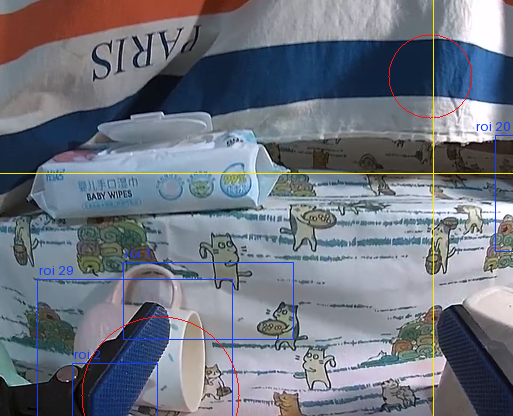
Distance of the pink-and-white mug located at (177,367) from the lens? It's roughly 7.4 inches from the lens.
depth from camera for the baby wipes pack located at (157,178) 9.1 inches.
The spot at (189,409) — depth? I'd estimate 7.8 inches.
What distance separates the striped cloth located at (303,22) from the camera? Roughly 10.5 inches from the viewpoint.
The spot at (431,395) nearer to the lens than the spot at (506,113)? Yes.
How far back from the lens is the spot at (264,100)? 12.2 inches, roughly.
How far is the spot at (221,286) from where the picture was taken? Maybe 10.5 inches.
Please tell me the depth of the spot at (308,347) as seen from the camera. Somewhere near 11.1 inches.
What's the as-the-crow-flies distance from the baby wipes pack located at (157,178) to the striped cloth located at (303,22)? That's roughly 7.7 inches.
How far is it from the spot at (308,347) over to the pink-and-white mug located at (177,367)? roughly 5.5 inches
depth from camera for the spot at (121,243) Roughly 10.0 inches from the viewpoint.
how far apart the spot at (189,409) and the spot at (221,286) 4.2 inches or so.
